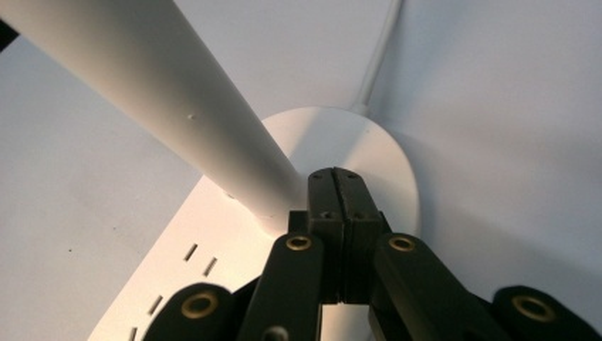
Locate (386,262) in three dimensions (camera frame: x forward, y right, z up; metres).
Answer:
(0.064, 0.018, -0.019)

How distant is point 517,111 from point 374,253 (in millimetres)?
113

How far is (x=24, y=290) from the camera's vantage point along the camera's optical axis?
7.64 inches

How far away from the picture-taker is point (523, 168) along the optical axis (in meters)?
0.127

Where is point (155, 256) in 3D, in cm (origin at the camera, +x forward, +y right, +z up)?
(13.3, -6.3, -3.7)

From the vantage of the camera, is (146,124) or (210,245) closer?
(146,124)

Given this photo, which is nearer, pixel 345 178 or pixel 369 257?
pixel 369 257

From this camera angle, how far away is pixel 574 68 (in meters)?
0.137

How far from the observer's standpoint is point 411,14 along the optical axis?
187 mm

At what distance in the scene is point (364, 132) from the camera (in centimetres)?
12.8

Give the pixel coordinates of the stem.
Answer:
(162, 100)

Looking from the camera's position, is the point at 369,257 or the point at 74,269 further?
the point at 74,269

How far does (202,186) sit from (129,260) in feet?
0.251

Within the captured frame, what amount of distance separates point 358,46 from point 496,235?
13.1 centimetres

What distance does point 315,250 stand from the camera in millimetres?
67

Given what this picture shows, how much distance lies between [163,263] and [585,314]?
0.154m

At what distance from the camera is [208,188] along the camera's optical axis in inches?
5.54

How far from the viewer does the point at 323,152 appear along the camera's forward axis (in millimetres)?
129
